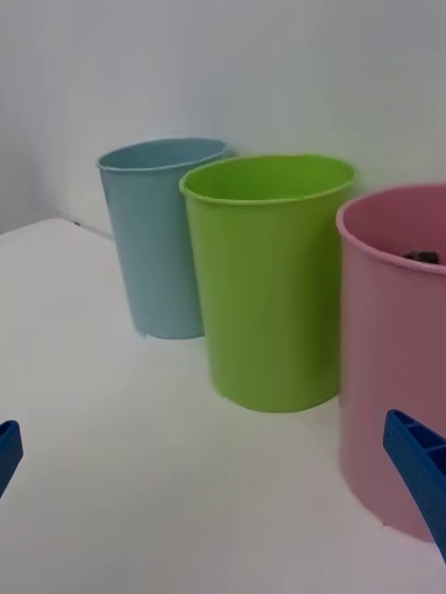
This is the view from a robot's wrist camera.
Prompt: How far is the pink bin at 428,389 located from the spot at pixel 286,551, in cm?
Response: ~16 cm

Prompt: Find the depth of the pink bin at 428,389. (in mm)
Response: ~298 mm

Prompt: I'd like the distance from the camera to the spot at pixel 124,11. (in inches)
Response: ~26 in

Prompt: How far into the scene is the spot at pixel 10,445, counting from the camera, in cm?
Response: ~13 cm

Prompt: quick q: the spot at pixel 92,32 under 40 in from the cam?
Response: yep

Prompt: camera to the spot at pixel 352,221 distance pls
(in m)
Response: ~0.36 m

